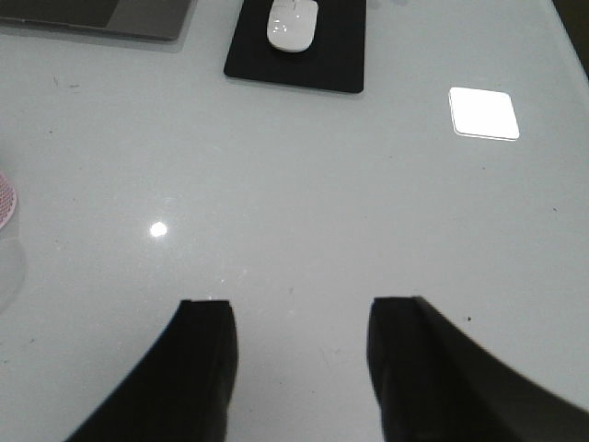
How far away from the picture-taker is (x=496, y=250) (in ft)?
1.38

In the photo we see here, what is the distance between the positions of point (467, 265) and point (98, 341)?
313 millimetres

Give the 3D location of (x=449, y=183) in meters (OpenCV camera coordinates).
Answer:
(0.160, -0.027, 0.461)

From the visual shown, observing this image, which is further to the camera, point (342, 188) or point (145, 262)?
point (342, 188)

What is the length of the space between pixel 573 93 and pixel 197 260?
1.615ft

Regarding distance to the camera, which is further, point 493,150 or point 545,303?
point 493,150

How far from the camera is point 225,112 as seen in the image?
0.49 m

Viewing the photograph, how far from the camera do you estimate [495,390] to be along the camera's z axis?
7.6 centimetres

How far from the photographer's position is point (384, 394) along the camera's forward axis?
97mm

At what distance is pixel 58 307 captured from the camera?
0.36 meters

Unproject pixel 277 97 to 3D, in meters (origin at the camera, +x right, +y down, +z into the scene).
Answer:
(-0.016, -0.128, 0.512)

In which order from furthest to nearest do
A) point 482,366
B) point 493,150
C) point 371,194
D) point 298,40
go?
1. point 298,40
2. point 493,150
3. point 371,194
4. point 482,366

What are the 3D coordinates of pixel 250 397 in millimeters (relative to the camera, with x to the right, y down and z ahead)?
(-30, 136, 332)

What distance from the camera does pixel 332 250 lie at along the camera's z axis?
40.7cm

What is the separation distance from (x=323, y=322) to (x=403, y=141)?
0.23 m

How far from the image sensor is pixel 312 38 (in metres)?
0.55

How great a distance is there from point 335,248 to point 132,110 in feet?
0.86

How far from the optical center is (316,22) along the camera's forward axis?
592 millimetres

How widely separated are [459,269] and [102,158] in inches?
13.83

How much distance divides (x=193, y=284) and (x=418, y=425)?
0.32 m

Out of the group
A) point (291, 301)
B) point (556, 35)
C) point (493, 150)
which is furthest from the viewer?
point (556, 35)

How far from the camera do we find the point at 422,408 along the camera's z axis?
3.15 inches

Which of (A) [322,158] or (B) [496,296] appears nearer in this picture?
(B) [496,296]
